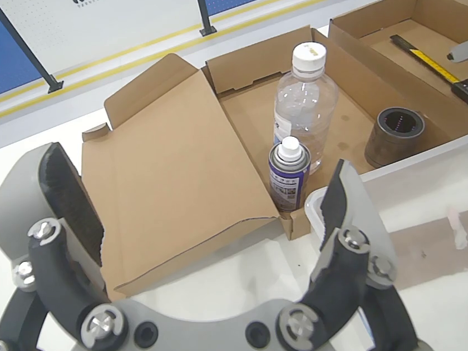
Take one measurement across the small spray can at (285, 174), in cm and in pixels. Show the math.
Actual size ≈ 3.9 cm
Edges: (270, 174), (308, 174)
Size in the image = 308 - 270 = 38 px
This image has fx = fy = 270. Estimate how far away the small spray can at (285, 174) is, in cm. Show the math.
Distance from the camera = focal length * actual size / size in the image = 270 * 3.9 / 38 = 27.7 cm
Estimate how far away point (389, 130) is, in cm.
30.5
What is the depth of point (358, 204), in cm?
9.6
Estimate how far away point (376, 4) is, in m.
0.488
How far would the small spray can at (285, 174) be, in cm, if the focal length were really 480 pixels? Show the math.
Distance from the camera = focal length * actual size / size in the image = 480 * 3.9 / 38 = 49.3 cm
